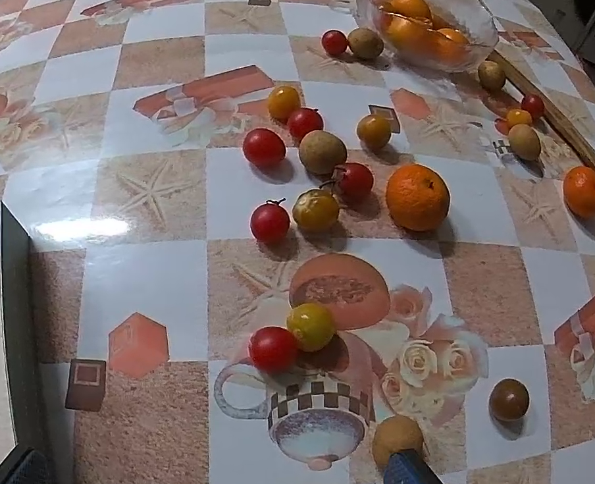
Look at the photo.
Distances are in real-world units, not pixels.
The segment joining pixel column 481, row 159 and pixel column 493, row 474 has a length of 203 millimetres.
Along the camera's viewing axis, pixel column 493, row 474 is 172 millimetres out.
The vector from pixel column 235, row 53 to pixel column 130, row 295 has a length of 201 millimetres.
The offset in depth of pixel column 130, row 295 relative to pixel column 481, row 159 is -81 millimetres.
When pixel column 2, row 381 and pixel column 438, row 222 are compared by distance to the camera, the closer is pixel column 2, row 381.
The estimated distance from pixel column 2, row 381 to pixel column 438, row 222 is 244 millimetres.
